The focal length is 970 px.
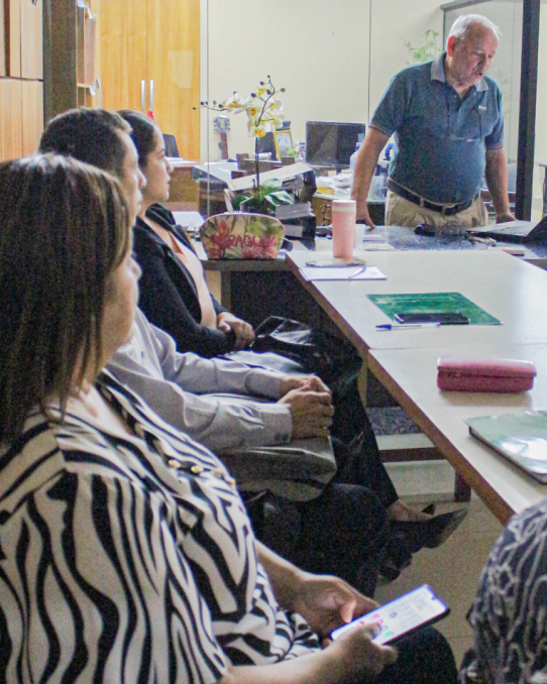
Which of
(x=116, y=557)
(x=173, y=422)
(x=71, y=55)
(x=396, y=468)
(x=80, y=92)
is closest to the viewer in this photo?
(x=116, y=557)

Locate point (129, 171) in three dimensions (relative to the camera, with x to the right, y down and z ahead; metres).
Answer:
(-0.29, -0.34, 1.95)

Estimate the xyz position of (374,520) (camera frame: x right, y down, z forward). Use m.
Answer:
(0.20, 0.35, 1.92)

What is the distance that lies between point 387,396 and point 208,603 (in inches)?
104

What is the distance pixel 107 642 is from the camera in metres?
0.85

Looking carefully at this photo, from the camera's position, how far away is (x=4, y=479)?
875mm

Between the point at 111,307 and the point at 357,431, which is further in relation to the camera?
the point at 357,431

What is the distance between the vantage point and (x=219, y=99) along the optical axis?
5.41 metres

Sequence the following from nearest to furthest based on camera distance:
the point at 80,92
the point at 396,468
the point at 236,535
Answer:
the point at 236,535 < the point at 396,468 < the point at 80,92

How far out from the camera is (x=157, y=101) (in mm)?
5896

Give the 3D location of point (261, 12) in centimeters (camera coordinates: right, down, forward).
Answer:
(-6, -181, 535)

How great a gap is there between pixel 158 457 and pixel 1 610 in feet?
0.80

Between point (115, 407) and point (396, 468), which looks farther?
point (396, 468)

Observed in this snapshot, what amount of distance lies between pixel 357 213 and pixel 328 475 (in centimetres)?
248

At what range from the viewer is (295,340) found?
250cm

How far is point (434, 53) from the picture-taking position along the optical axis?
19.3 ft

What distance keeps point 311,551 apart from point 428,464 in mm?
1523

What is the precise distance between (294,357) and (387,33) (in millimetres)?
3859

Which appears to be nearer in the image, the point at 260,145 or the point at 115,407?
the point at 115,407

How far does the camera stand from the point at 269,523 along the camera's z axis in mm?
1769

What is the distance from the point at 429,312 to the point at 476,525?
0.89m

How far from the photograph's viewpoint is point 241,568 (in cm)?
106

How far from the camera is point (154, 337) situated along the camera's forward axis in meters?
2.14
